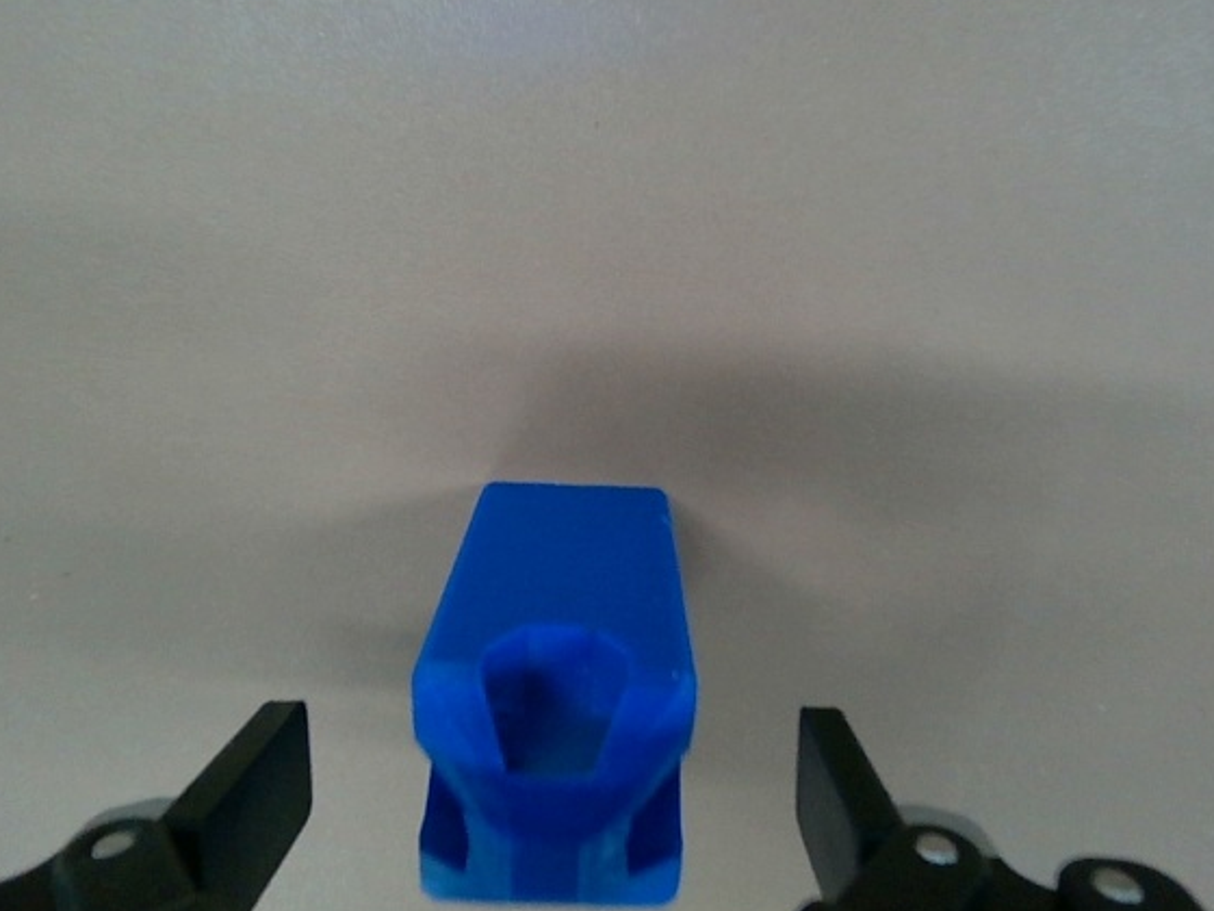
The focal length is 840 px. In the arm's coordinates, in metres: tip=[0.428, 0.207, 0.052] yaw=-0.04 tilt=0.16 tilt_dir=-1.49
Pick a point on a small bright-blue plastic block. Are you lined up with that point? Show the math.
Small bright-blue plastic block: at (556, 686)
Spot straight below the gripper: (568, 704)
Gap right in the image ≈ 0.000 m
Gap up in the image ≈ 0.012 m
Image right, in the arm's axes = (cos(yaw), sin(yaw)) = (cos(-0.04), sin(-0.04)) = (0.999, -0.040)
Image up, in the arm's axes = (-sin(yaw), cos(yaw)) = (0.040, 0.999)
Move = gap right × image right + gap up × image up = 0.000 × (0.999, -0.040) + 0.012 × (0.040, 0.999) = (0.000, 0.012) m
Target = tip + move = (0.428, 0.207) + (0.000, 0.012) = (0.428, 0.219) m
Distance to move = √(0.000² + 0.012²) = 0.012 m
Lined up (within 0.02 m)? 0.012 < 0.02, so yes
